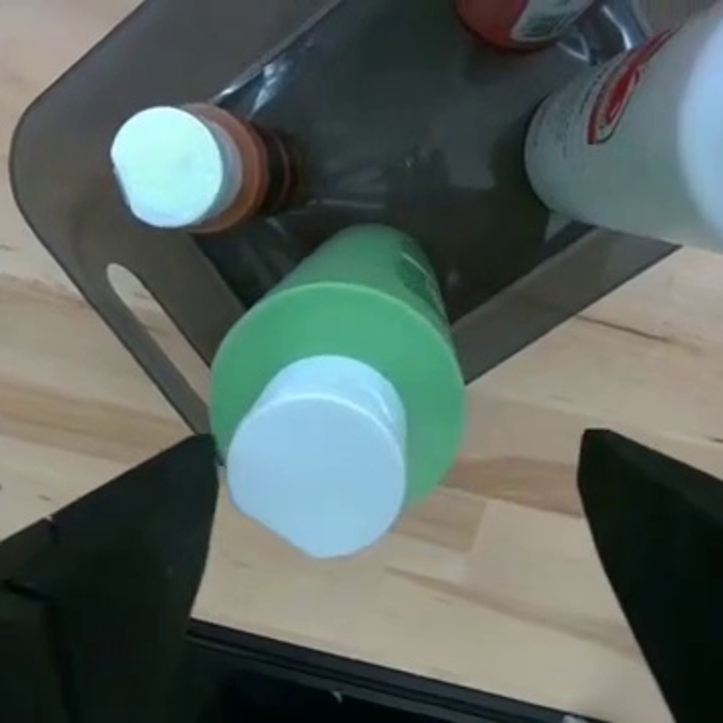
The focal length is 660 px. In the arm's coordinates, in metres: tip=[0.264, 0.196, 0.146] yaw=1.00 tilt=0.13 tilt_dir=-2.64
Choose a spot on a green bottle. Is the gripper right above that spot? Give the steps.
Green bottle: pixel (340, 400)
Where the gripper would land: (417, 472)
Offset right in the picture ~ -0.013 m
Offset up in the picture ~ 0.013 m
Picture right, in the arm's axes = (cos(yaw), sin(yaw)) = (cos(1.00), sin(1.00)) = (0.540, 0.841)
Picture up, in the arm's axes = (-sin(yaw), cos(yaw)) = (-0.841, 0.540)
Move = offset right * picture right + offset up * picture up = -0.013 * (0.540, 0.841) + 0.013 * (-0.841, 0.540) = (-0.018, -0.004) m
New position = tip + move = (0.264, 0.196) + (-0.018, -0.004) = (0.246, 0.192) m
Length of the move = sqrt((-0.018)**2 + (-0.004)**2) = 0.018 m
Lined up (within 0.02 m)? 0.018 < 0.02, so yes
